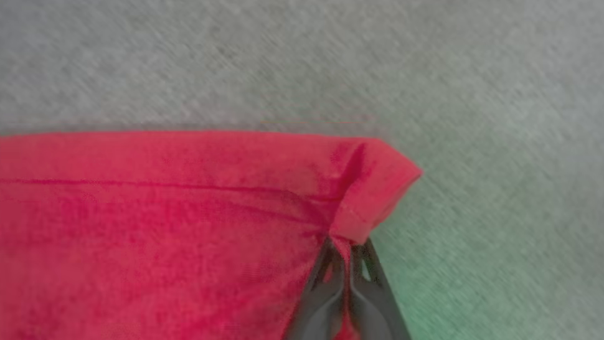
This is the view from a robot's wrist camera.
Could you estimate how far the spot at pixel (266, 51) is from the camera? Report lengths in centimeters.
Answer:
10.9 cm
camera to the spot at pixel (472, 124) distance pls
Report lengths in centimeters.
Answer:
10.4 cm
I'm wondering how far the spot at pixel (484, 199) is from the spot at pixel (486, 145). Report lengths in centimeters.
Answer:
2.0 cm
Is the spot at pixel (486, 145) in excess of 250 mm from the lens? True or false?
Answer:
false
